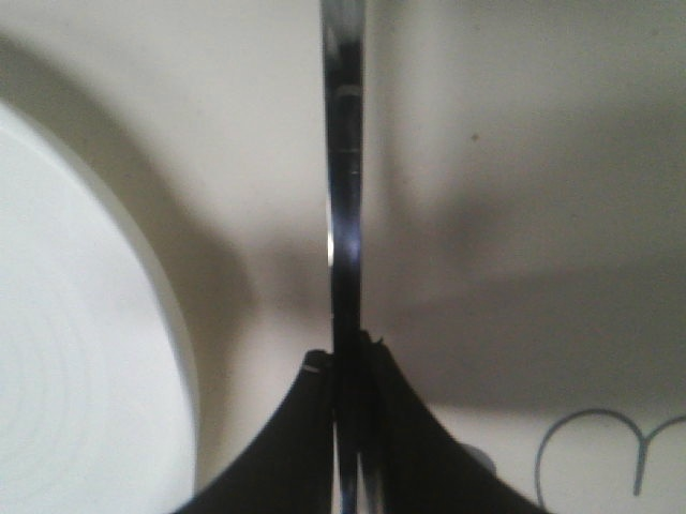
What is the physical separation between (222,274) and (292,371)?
1.24 inches

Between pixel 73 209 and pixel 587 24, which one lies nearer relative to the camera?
pixel 587 24

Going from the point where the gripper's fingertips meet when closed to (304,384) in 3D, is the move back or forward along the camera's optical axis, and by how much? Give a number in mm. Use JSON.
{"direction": "back", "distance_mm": 21}

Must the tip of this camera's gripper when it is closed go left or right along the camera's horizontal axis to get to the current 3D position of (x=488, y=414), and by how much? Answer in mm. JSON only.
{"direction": "right", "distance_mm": 35}

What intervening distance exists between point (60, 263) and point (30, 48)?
0.054 metres

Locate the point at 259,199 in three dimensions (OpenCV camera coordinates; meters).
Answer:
(-0.020, -0.011, 0.130)

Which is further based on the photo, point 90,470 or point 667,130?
point 90,470

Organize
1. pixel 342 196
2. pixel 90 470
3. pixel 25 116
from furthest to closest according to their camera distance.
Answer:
pixel 90 470, pixel 25 116, pixel 342 196

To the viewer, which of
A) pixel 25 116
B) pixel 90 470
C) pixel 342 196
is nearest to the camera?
pixel 342 196

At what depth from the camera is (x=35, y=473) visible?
0.162 m

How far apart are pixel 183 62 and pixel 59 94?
0.034 meters

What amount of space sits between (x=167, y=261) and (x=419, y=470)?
0.304 ft

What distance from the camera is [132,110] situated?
0.425 ft

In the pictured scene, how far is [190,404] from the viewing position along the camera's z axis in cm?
13.9

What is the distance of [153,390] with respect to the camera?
144 mm

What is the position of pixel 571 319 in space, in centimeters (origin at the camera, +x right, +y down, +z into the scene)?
(5.5, 1.8, 12.6)

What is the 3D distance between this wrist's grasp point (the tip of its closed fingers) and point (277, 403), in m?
0.035

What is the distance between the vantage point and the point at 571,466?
0.135 m

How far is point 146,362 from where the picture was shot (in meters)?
0.143

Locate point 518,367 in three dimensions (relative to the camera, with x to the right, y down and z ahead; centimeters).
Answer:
(4.4, 3.0, 13.1)

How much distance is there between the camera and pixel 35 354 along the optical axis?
0.496ft

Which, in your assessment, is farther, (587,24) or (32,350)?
(32,350)

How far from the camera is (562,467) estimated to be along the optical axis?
0.135 metres

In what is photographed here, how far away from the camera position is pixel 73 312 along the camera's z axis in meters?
0.145

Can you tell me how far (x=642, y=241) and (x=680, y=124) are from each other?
26mm

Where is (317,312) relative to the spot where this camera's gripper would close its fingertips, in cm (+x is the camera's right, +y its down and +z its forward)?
(-0.9, -1.5, 1.9)
